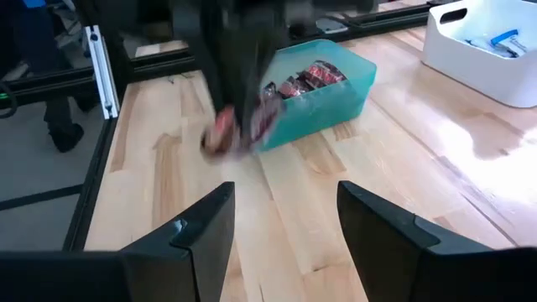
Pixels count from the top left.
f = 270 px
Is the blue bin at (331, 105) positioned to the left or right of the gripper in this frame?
Right

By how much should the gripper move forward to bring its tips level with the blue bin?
0.226 metres

